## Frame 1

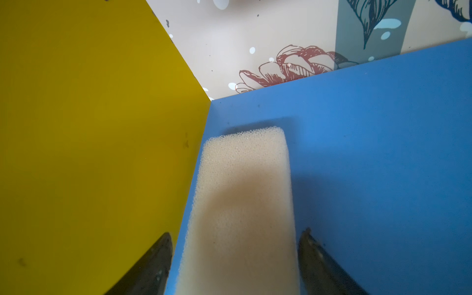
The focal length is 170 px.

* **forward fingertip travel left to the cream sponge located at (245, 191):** 26 mm
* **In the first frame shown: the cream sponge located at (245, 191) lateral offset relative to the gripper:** Right by 9 mm
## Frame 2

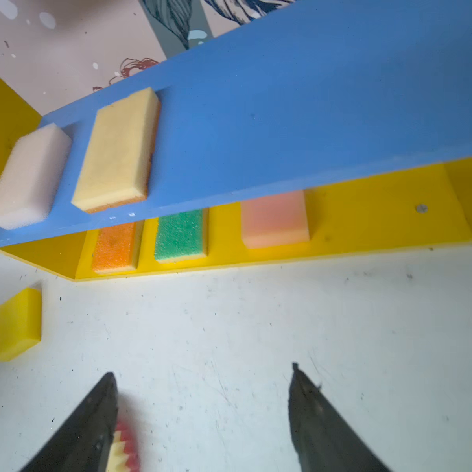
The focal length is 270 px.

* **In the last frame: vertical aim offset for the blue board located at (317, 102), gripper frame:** Up by 79 mm
